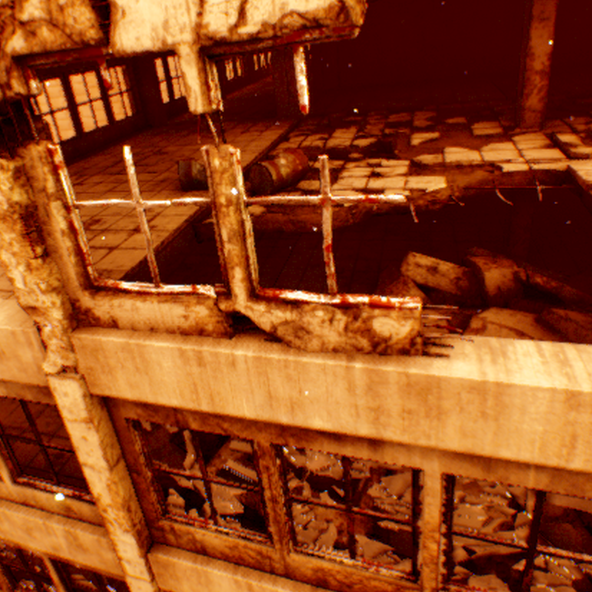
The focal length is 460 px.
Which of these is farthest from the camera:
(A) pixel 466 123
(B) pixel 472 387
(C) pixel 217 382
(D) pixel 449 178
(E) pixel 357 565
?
(A) pixel 466 123

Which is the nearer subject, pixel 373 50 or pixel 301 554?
pixel 301 554

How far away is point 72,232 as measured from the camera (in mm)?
3560

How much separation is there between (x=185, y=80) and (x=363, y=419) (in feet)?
8.80

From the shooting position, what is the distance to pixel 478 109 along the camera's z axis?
10872mm

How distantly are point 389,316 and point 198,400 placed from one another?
70.6 inches

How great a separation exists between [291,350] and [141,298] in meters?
1.30

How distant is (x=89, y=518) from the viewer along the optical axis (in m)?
5.78

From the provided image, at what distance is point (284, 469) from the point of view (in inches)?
176

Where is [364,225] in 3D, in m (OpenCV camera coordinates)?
(1.85, -2.02, 12.82)

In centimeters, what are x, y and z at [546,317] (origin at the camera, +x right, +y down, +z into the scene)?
(340, 23, 681)

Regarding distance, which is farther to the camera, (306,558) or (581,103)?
(581,103)

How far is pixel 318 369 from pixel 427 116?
880cm

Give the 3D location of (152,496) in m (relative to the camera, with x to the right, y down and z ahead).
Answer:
(-1.59, 2.14, 5.19)

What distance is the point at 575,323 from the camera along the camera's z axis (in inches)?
255

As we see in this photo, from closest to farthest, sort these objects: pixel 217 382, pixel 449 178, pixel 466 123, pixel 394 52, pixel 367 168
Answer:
1. pixel 217 382
2. pixel 449 178
3. pixel 367 168
4. pixel 466 123
5. pixel 394 52

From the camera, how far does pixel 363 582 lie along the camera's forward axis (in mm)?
4914

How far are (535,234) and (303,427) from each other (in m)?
9.70

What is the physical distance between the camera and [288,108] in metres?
12.0

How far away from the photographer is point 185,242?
6274mm

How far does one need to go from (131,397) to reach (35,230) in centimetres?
171

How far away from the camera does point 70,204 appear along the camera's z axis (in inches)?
135

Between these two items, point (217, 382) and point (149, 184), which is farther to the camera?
point (149, 184)
